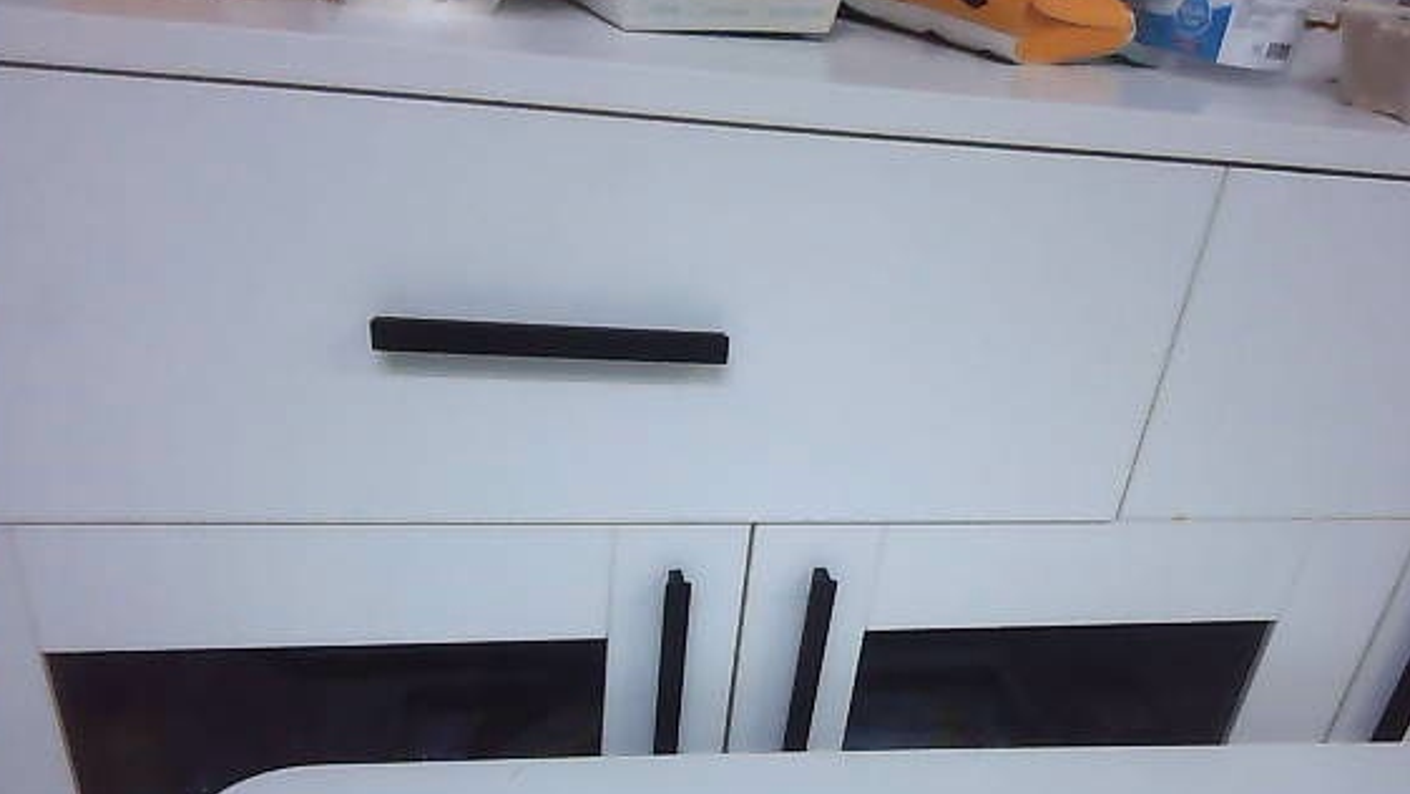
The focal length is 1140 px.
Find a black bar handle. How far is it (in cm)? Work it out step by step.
Location: (398, 335)
Opposite edges: (370, 333), (726, 348)
Span in pixels = sqrt((726 - 370)**2 + (348 - 333)**2) = 356 px
Physical span ~ 14.7 cm
Distance = focal length * physical span / span in pixels = 1140 * 14.7 / 356 = 47.1 cm
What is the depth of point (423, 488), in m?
0.524
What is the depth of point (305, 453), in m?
0.503
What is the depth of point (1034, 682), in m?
0.669
